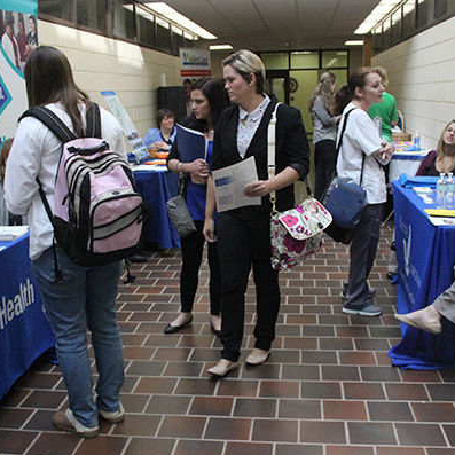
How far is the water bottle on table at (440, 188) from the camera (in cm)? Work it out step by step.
Edges: (442, 173), (439, 207)
Real size ≈ 20.2 cm
Apparent size = sqrt((442 - 439)^2 + (207 - 173)^2) = 34 px
Focal length ≈ 560 px
Depth = focal length * real size / apparent size = 560 * 20.2 / 34 = 332.7 cm
